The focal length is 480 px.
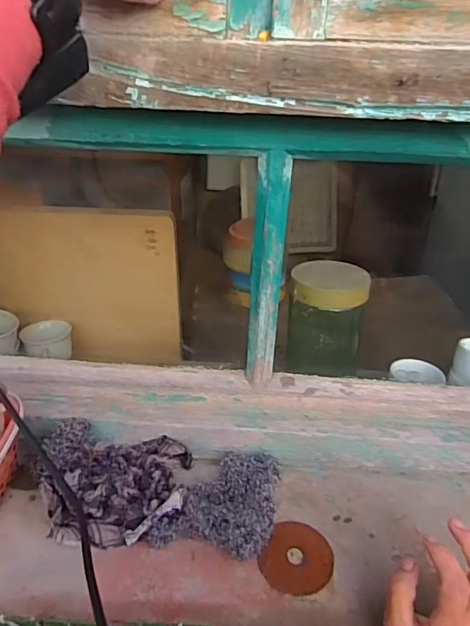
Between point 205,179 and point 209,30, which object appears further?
point 205,179

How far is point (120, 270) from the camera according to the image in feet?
2.29

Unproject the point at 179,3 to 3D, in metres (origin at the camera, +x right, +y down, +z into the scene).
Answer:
(-0.043, -0.237, 0.369)

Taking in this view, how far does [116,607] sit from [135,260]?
42.6cm

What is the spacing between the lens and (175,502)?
47.7 centimetres

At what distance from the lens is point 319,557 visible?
0.47 m

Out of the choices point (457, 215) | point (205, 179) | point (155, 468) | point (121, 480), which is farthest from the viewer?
point (457, 215)

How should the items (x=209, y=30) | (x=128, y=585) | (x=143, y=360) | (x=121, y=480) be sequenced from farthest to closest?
(x=143, y=360) > (x=121, y=480) > (x=128, y=585) > (x=209, y=30)

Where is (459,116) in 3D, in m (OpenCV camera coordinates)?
(0.166, -0.145, 0.357)

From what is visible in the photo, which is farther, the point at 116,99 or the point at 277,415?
the point at 277,415

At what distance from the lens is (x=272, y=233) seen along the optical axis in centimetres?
45.8

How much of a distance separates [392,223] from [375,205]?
0.09 metres

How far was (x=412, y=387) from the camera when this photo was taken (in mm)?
558

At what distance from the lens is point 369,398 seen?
0.56 m

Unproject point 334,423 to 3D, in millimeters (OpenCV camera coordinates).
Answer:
(115, 128, 557)

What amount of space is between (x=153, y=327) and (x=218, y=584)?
388mm

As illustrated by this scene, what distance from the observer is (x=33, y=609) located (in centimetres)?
42.2

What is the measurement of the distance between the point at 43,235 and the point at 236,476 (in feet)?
1.39

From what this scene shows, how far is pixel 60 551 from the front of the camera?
0.45 m

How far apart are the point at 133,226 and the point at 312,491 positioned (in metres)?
0.41

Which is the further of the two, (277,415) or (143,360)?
(143,360)

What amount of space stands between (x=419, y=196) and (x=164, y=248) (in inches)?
53.27

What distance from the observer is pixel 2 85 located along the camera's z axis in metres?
0.22
